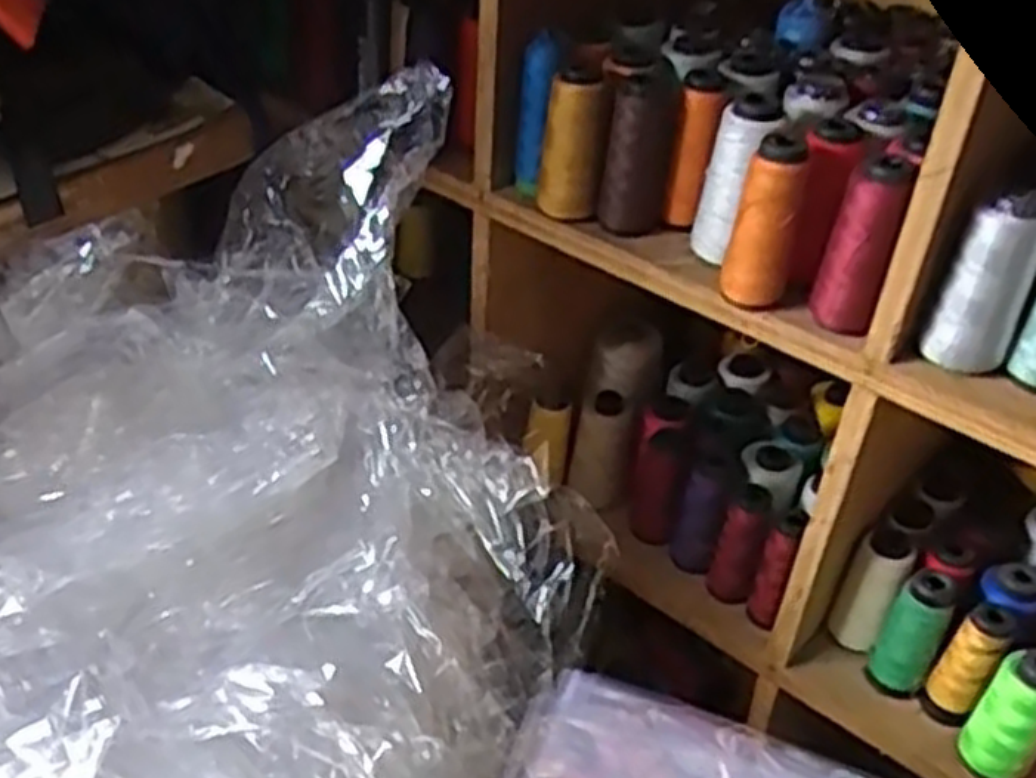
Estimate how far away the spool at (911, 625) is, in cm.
84.3
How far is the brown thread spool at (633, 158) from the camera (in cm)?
79.5
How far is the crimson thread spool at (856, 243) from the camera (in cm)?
67.6
